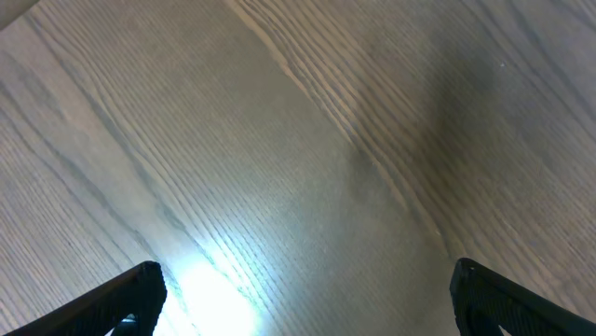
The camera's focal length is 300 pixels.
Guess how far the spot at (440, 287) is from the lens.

Approx. 308 mm.

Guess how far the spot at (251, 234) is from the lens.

Approx. 318 mm.

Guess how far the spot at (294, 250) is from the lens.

Approx. 315 mm.

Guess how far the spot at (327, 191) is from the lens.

Approx. 320 mm.

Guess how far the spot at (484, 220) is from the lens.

Approx. 312 mm.

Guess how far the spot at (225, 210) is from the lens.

Approx. 321 mm.

